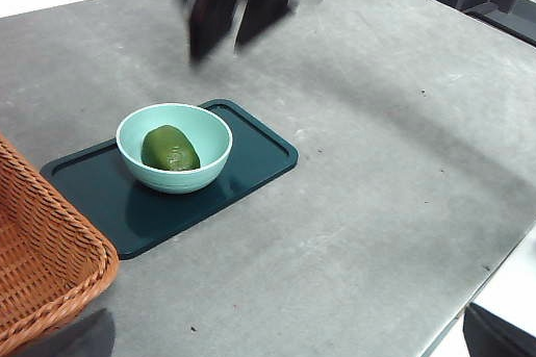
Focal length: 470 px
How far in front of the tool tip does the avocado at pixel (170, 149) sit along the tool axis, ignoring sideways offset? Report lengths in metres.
0.398
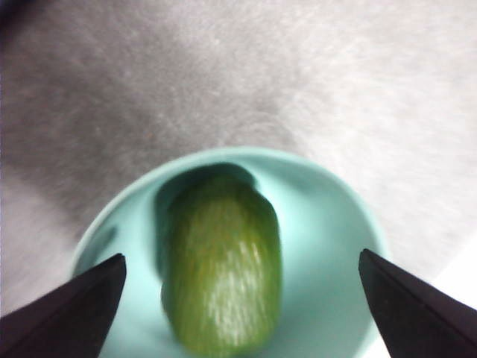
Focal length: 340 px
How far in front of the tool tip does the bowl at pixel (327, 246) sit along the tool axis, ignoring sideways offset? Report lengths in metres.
0.037
